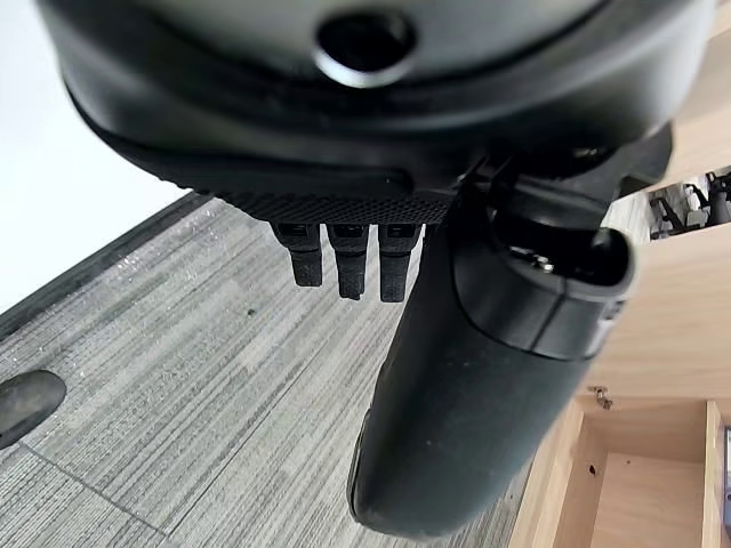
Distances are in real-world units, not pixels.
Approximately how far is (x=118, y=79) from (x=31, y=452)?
0.612 m

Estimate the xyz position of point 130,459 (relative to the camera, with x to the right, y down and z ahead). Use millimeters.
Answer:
(-356, 242, 493)

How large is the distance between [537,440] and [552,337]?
0.079ft

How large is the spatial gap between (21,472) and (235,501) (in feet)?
0.925

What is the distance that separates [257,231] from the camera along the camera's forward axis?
2.224ft

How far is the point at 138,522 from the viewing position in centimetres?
48.6

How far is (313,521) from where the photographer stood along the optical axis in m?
0.639

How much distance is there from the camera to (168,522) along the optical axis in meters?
0.507

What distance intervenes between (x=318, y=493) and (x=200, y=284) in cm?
43.8

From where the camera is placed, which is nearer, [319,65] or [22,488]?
[319,65]

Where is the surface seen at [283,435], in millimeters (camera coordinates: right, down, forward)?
(-179, 267, 633)

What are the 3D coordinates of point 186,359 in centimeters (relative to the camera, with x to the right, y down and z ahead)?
(-31.4, 11.4, 56.1)

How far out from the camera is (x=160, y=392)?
1.741ft

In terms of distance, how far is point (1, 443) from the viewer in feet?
1.361

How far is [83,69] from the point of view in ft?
0.144

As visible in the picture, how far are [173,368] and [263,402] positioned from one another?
15.8 centimetres

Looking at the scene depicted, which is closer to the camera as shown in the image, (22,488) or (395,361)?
(395,361)

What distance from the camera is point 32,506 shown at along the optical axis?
0.424m

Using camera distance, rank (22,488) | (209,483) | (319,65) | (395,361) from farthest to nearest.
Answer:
(209,483)
(22,488)
(395,361)
(319,65)

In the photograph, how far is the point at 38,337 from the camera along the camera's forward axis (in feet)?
1.510

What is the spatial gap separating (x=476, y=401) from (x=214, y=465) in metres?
0.632

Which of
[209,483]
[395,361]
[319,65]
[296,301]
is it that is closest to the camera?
[319,65]

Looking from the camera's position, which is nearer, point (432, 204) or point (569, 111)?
point (569, 111)
